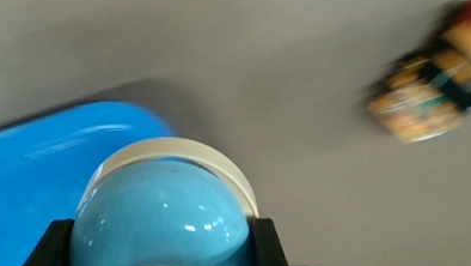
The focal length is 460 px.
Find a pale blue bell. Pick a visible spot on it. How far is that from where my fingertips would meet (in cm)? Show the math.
Where the fingertips would meet: at (161, 239), depth ≈ 16.4 cm
Pale blue bell: at (159, 249), depth ≈ 12.8 cm
Forward = object depth - fingertip depth = 12.8 - 16.4 = -3.6 cm
Right of the fingertips ≈ 0.2 cm
Down from the fingertips ≈ -1.0 cm
Total distance = sqrt(forward^2 + right^2 + down^2) = sqrt((-3.6)^2 + 0.2^2 + (-1.0)^2) = 3.7 cm
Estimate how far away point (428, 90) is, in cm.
23.2
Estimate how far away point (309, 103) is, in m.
0.263
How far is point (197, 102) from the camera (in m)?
0.265
